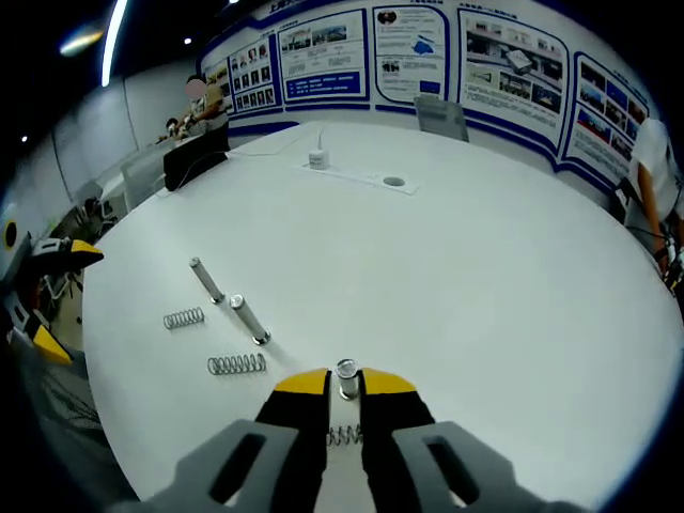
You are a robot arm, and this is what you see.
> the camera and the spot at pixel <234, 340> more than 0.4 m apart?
no
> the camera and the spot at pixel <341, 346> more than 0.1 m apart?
yes
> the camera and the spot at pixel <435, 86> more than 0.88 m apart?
yes
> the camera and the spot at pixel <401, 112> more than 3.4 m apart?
no
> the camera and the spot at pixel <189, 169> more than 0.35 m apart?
yes
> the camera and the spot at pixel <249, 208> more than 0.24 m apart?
yes
